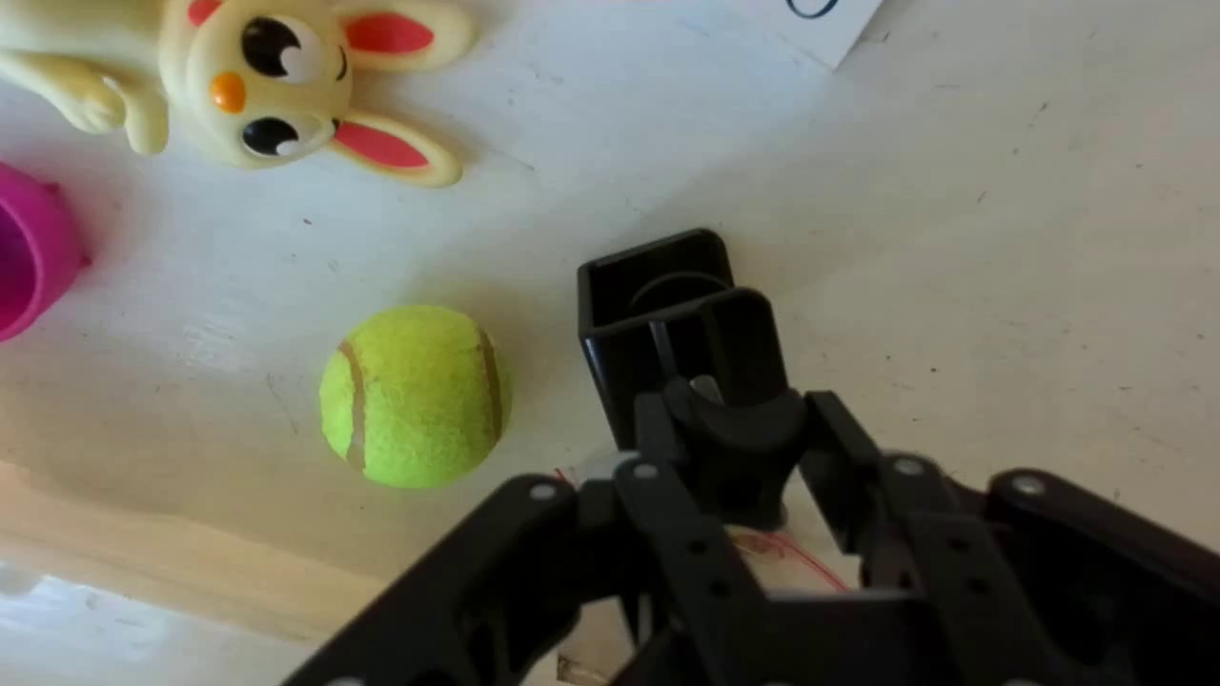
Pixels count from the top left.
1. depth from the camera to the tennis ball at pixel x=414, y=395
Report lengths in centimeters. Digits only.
21.0
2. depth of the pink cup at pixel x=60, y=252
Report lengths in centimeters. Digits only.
22.3
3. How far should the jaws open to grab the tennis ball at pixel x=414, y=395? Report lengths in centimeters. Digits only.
5.9
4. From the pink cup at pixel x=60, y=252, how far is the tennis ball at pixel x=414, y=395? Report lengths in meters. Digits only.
0.125
